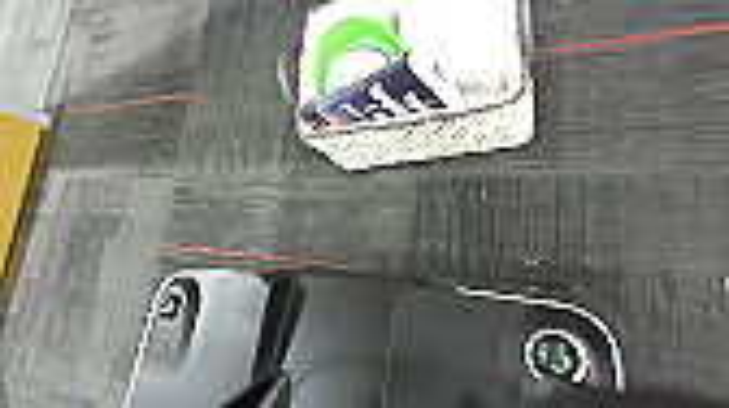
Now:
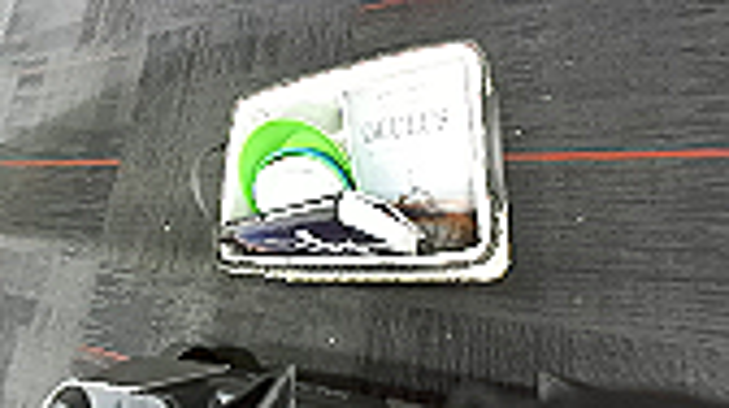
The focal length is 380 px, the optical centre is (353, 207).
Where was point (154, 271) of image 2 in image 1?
[227, 177]
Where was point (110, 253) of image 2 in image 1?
[186, 170]
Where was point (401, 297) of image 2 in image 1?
[443, 170]
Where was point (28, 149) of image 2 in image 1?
[102, 95]
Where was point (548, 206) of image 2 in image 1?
[567, 86]
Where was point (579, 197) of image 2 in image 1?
[591, 76]
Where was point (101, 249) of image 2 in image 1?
[178, 167]
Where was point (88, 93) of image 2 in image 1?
[157, 42]
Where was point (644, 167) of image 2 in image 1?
[645, 46]
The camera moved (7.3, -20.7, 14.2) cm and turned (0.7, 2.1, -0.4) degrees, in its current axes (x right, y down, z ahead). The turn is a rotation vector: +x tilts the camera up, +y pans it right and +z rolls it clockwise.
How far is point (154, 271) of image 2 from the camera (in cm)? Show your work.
In image 1: (227, 177)
Lens distortion: small
Without the rotation = (227, 177) rotated by (-0.7, -2.1, 0.4) degrees = (212, 180)
Disparity in y = 180 − 271 = -91 px
Pixels from centre = 180 − 207 = -27 px
Depth = (focal length × move down − pixels from centre × move ahead) ÷ disparity = (380 × (-20.7) − (-27) × 14.2) ÷ (-91) = (-7866 − (-383.4)) ÷ (-91) = -7482.6 ÷ (-91) = 82.2 cm
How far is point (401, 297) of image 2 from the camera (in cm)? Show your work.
In image 1: (443, 170)
Lens distortion: small
Without the rotation = (443, 170) rotated by (-0.7, -2.1, 0.4) degrees = (429, 176)
Disparity in y = 176 − 297 = -121 px
Pixels from centre = 176 − 207 = -31 px
Depth = (focal length × move down − pixels from centre × move ahead) ÷ disparity = (380 × (-20.7) − (-31) × 14.2) ÷ (-121) = (-7866 − (-440.2)) ÷ (-121) = -7425.8 ÷ (-121) = 61.4 cm
